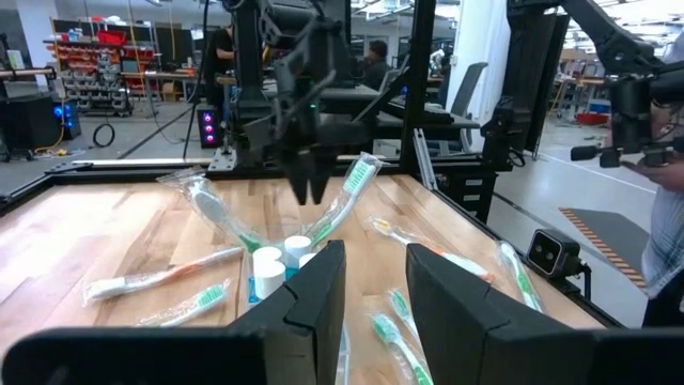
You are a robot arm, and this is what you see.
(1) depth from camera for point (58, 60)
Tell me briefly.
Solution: Close to 384.3 cm.
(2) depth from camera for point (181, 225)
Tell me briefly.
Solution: Close to 52.9 cm.
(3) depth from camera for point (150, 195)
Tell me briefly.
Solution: Close to 62.6 cm.
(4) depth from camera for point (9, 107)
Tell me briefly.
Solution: Close to 316.2 cm.
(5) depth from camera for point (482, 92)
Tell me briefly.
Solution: Close to 306.1 cm.
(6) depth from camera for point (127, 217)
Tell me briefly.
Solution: Close to 54.2 cm.
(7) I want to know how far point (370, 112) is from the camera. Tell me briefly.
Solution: Maybe 76.2 cm.
